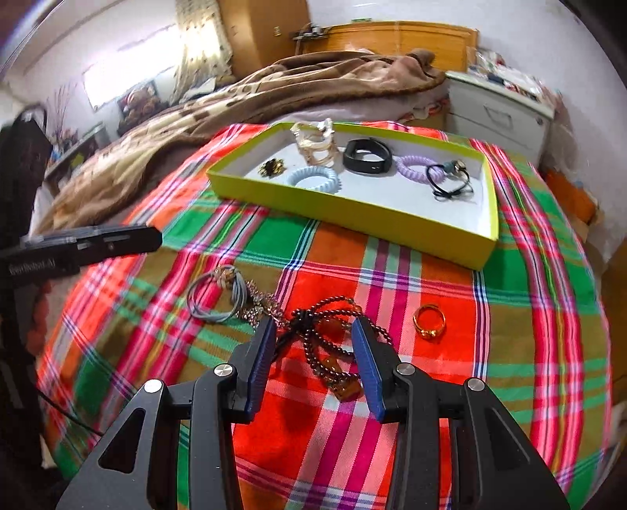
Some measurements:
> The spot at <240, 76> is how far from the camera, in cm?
173.8 cm
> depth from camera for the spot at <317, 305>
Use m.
0.147 m
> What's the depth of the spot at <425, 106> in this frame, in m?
0.660 m
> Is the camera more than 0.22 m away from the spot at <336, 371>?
no
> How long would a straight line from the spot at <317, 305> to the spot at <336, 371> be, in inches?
1.7 in
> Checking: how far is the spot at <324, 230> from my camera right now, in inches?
7.5 in
